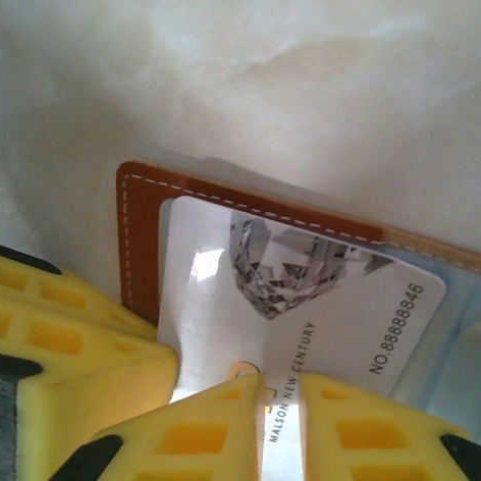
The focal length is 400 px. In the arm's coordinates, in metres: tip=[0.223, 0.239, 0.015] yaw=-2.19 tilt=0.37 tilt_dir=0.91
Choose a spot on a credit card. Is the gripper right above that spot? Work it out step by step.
Credit card: pixel (289, 287)
Spot straight below the gripper: (282, 391)
Error right in the image ≈ 0.000 m
Error up in the image ≈ 0.027 m
Image right, in the arm's axes = (cos(yaw), sin(yaw)) = (cos(-2.19), sin(-2.19)) = (-0.580, -0.814)
Image up, in the arm's axes = (-sin(yaw), cos(yaw)) = (0.814, -0.580)
Move = error right * image right + error up * image up = 0.000 * (-0.580, -0.814) + 0.027 * (0.814, -0.580) = (0.022, -0.016) m
Goal = tip + move = (0.223, 0.239) + (0.022, -0.016) = (0.245, 0.223) m
Distance to move = sqrt(0.022^2 + (-0.016)^2) = 0.027 m
Lined up (within 0.02 m)? 0.027 >= 0.02, so no
